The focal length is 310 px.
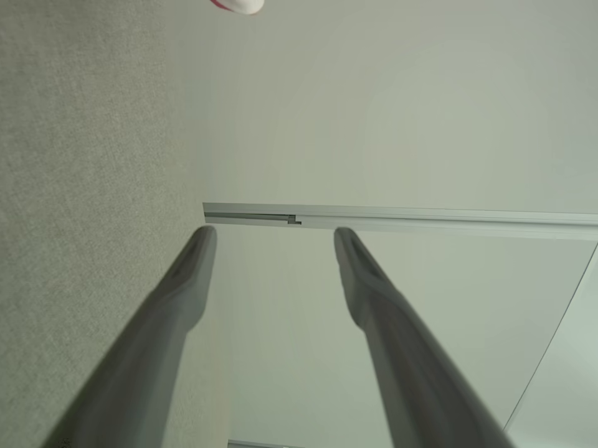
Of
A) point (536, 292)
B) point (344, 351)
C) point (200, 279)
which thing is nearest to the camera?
point (200, 279)

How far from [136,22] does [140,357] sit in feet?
0.875

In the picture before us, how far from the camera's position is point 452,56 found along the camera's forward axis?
1.892 ft

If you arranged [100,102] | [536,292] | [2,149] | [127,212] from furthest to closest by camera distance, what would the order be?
[536,292] → [127,212] → [100,102] → [2,149]

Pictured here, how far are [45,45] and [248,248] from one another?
0.683 metres

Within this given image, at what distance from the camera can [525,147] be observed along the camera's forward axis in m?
0.658

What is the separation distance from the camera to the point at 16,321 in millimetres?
134

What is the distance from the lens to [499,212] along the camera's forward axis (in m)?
0.735

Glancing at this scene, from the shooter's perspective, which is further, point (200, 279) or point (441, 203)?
point (441, 203)

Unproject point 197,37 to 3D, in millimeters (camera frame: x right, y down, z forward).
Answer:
(-194, -360, 563)

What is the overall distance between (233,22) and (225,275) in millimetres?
608

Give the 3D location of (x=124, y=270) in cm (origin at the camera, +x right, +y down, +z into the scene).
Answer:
(-12.7, 3.4, 21.7)

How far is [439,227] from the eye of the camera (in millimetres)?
755

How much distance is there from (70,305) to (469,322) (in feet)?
3.207

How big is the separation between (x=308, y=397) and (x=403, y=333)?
1201 millimetres

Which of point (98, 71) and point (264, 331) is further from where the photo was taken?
point (264, 331)

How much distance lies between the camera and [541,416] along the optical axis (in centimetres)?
107.1

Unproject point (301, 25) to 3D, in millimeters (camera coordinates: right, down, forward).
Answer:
(4, -369, 554)

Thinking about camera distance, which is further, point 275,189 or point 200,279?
point 275,189

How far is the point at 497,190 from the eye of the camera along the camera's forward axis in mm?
707

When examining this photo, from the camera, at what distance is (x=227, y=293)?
883mm

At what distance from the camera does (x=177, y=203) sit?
31.3 centimetres

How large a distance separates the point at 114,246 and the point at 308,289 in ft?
2.297
